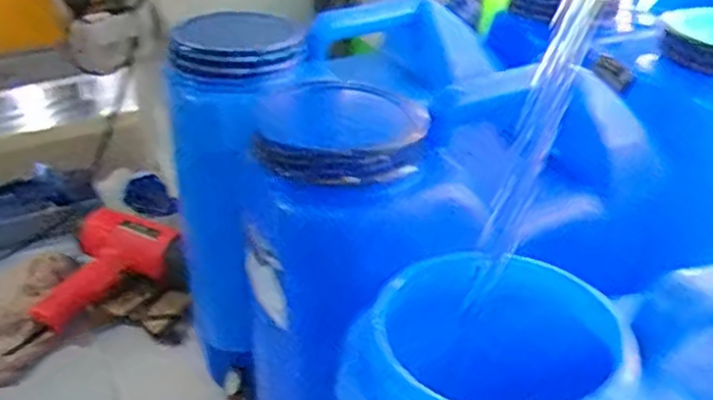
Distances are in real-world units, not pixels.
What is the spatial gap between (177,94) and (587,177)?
1.205 ft

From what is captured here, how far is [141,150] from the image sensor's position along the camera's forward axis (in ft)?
3.847

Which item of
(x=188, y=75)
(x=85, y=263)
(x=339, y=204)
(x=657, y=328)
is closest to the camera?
(x=657, y=328)

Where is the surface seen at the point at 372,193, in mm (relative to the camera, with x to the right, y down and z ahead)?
(11, -4, 499)

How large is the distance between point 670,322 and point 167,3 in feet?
2.733

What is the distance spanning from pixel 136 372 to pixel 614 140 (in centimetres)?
61.9

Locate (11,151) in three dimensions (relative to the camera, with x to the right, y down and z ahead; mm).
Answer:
(-643, -90, 1383)

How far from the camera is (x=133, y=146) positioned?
3.793 feet

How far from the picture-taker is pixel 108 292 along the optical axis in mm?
973

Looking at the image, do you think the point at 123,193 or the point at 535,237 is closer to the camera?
the point at 535,237

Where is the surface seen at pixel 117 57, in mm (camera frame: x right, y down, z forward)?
(-325, -194, 1011)

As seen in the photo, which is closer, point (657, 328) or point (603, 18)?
point (657, 328)

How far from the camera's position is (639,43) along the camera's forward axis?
0.708m

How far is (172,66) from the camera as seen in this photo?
26.97 inches

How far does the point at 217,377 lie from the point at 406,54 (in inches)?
15.40

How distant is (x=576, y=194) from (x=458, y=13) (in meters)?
0.262

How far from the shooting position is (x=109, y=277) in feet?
3.258

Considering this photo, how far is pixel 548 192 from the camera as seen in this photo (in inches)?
21.99

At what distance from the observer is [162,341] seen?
0.948 m

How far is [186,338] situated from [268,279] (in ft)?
1.481

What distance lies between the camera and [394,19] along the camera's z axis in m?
0.726

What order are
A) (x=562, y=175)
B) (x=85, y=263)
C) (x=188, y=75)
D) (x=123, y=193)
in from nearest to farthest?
(x=562, y=175)
(x=188, y=75)
(x=85, y=263)
(x=123, y=193)
